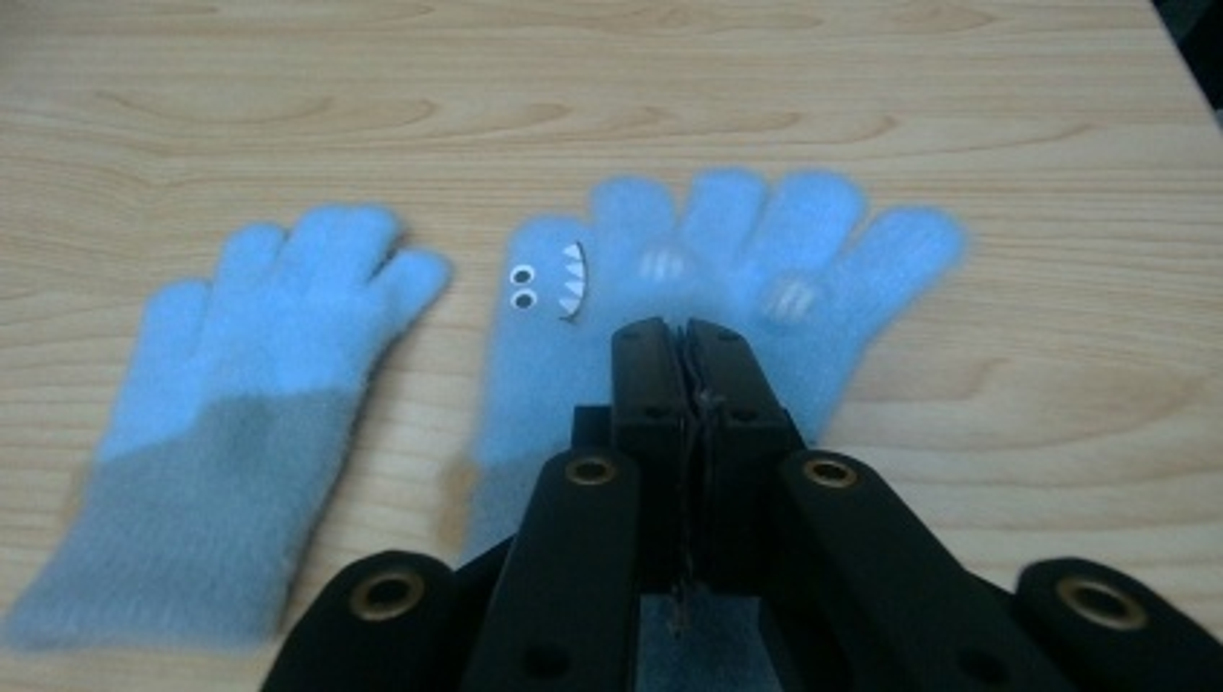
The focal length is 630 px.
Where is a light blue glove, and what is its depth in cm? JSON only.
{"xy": [168, 572], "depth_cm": 13.5}
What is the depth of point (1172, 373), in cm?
16.6
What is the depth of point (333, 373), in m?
0.163
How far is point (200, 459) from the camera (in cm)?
14.8
